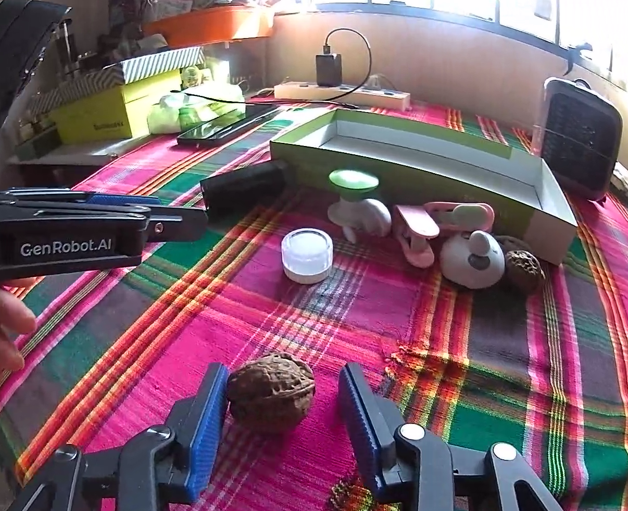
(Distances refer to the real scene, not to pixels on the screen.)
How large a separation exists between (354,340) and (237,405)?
6.4cm

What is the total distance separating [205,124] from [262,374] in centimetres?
40.5

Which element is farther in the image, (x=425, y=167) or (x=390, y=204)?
(x=425, y=167)

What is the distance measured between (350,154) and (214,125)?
0.273m

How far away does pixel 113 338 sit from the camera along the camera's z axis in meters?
0.137

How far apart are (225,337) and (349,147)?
0.253 m

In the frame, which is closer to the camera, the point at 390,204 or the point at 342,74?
the point at 390,204

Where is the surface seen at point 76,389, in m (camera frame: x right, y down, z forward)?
(-0.111, 0.061, 0.111)

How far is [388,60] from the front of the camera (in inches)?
23.30

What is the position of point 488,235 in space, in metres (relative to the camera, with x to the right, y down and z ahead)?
(0.103, -0.014, 0.170)

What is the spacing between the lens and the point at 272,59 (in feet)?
2.240

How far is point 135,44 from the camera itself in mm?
615

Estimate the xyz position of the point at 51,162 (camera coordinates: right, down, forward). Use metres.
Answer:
(-0.525, -0.211, 0.473)

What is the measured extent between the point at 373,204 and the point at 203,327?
119mm

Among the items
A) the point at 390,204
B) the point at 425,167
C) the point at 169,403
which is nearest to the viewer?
the point at 169,403

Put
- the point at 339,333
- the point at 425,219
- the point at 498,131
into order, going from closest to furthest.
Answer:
the point at 339,333 → the point at 425,219 → the point at 498,131

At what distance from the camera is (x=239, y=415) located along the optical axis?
0.096 m

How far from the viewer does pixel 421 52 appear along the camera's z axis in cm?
55.3

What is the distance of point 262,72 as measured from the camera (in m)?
0.679

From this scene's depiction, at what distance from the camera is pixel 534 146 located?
0.312m

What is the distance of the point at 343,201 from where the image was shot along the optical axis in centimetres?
21.3

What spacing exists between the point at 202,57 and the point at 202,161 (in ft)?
1.172
